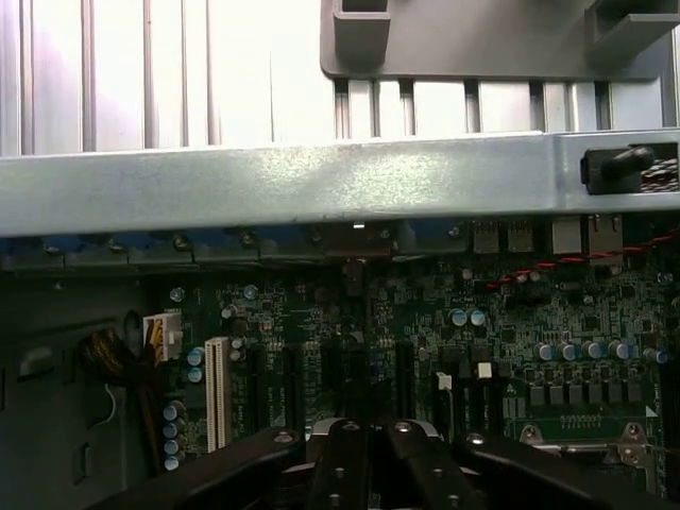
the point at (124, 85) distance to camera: 26 cm
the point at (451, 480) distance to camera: 8 cm
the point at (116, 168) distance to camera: 8 cm
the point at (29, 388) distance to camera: 15 cm
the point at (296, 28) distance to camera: 26 cm
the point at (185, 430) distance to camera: 23 cm
